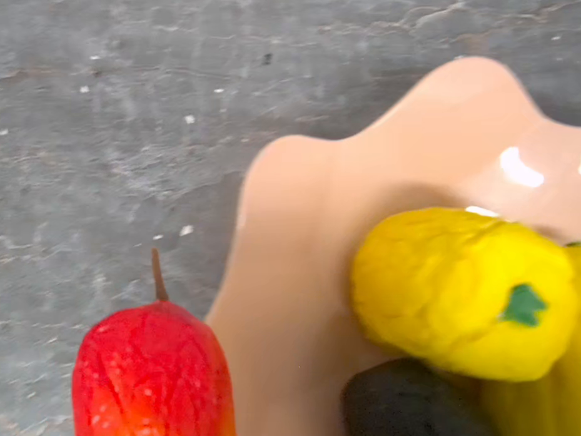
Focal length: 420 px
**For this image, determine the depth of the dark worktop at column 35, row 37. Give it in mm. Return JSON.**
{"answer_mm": 256}

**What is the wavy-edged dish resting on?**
A grey, stone-like surface

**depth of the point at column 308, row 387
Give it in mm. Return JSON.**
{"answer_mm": 195}

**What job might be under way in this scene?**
Possibly picking or placing produce-like items

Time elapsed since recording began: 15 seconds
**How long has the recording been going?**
The recording has been going for 15 seconds.

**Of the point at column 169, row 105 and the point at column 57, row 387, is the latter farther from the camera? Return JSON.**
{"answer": false}

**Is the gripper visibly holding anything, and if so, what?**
No gripper or clear grasp is visible

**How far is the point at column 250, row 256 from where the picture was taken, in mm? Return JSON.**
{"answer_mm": 179}

